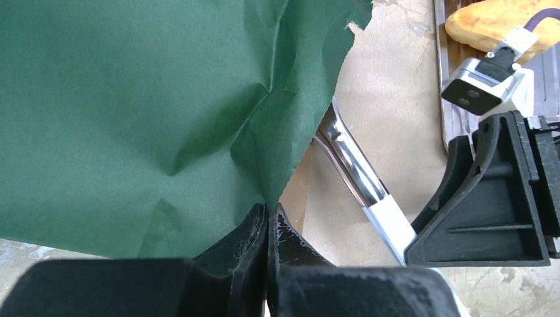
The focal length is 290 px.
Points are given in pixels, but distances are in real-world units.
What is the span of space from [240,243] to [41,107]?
0.777ft

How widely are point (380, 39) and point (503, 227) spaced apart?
22.8 cm

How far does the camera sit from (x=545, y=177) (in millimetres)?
181

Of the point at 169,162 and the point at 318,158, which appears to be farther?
the point at 318,158

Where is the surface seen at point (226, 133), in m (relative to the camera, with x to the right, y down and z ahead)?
(-0.049, -0.025, 0.245)

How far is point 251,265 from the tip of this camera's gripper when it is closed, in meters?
0.076

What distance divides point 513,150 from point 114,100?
0.985 ft

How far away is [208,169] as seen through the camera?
0.242 metres

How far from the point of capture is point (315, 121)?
136mm

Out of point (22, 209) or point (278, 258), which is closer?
point (278, 258)

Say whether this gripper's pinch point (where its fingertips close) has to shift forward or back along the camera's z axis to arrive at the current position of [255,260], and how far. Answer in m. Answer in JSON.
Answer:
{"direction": "back", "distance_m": 0.070}

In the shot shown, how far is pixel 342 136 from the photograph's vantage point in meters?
0.225

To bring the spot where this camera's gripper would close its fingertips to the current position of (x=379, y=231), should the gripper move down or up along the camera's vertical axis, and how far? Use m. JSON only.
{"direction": "down", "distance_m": 0.028}

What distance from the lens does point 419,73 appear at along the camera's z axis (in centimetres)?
32.8

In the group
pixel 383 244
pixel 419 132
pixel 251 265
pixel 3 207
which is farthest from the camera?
pixel 419 132

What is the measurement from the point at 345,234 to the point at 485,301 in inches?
7.59

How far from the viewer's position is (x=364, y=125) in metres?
0.306

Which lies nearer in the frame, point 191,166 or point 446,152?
point 191,166

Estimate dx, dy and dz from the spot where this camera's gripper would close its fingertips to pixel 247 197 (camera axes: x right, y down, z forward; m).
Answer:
(-0.022, 0.005, 0.082)

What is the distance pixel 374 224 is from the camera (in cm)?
21.3

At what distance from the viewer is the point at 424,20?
33.6 centimetres

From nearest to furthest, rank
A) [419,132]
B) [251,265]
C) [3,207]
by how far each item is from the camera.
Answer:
[251,265] → [3,207] → [419,132]

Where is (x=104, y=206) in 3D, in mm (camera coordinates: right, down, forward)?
(-148, 37, 232)

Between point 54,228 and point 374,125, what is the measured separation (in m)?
0.309

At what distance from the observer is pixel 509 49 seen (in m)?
0.215

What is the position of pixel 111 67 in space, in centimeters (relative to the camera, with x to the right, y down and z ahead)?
(-14.2, -7.8, 23.3)

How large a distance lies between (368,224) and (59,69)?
0.313m
